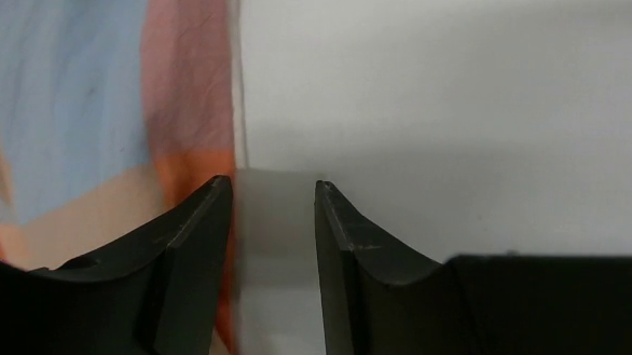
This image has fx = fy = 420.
Q: moving the gripper 2 centimeters forward: do the fingertips end up short of the pillowcase at (82,64)? Yes or no?
A: yes
Q: If you use the pillowcase at (82,64) as a reference, is the pillow at (428,40) on the left or the right in the photo?
A: right
